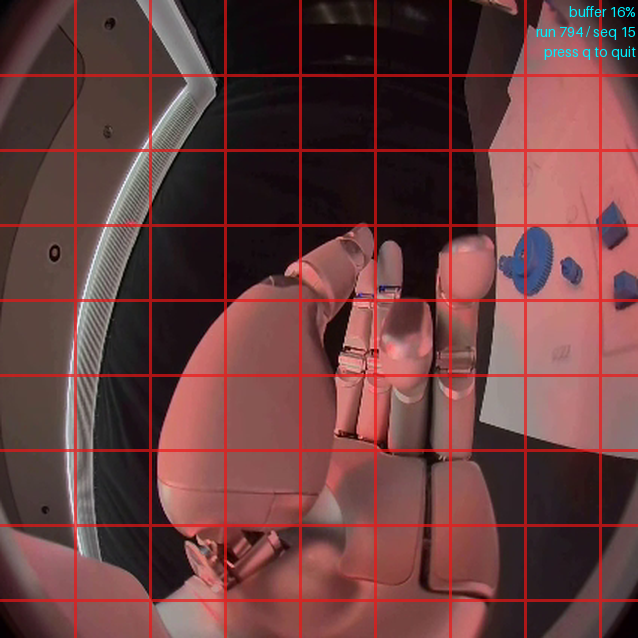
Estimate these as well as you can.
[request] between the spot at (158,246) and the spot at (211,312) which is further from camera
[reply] Probably the spot at (158,246).
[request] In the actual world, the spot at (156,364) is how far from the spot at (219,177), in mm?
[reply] Best guess: 803 millimeters.
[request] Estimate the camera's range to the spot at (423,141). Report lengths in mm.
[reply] Looks like 640 millimeters.
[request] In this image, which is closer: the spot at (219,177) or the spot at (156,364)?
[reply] That's the spot at (156,364).
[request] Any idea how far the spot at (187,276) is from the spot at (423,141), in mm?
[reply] I get 1095 millimeters.
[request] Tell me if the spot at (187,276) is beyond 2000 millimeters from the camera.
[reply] Nope
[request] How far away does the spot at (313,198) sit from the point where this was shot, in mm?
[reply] About 700 millimeters.
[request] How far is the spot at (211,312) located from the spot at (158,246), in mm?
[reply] That's roughly 640 millimeters.
